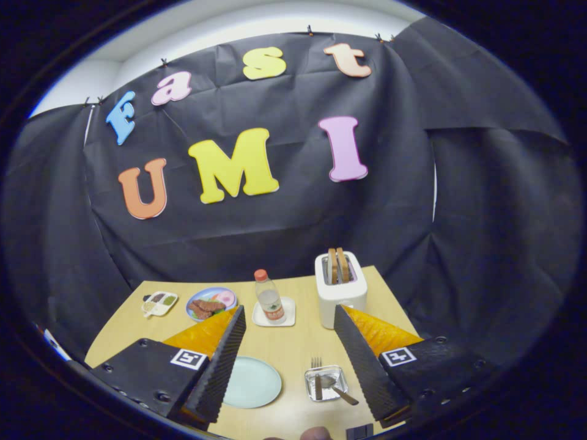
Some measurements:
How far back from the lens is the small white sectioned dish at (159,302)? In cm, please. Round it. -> 59 cm.
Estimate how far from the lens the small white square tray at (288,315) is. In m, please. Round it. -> 0.55 m.
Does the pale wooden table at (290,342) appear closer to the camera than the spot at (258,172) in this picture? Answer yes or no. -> Yes.
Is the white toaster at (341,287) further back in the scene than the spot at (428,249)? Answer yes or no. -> No.
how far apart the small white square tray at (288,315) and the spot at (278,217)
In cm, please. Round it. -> 43 cm.
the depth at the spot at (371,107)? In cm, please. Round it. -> 64 cm.
